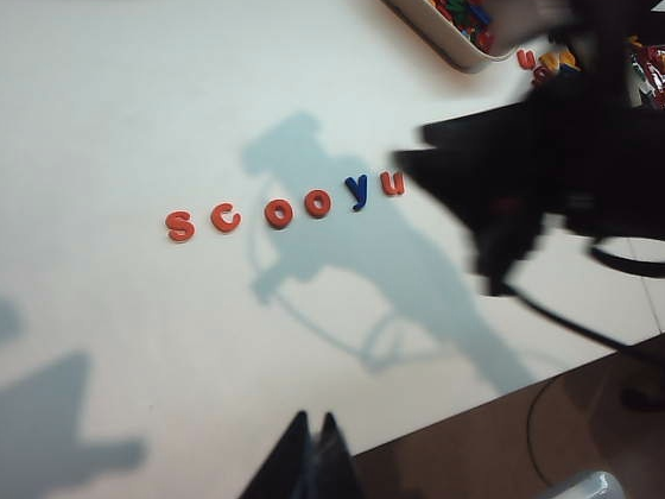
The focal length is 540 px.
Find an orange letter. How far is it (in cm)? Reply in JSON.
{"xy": [178, 221], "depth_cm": 43.7}
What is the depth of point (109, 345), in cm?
39.6
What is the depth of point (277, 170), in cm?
49.2
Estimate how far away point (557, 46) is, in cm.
71.5
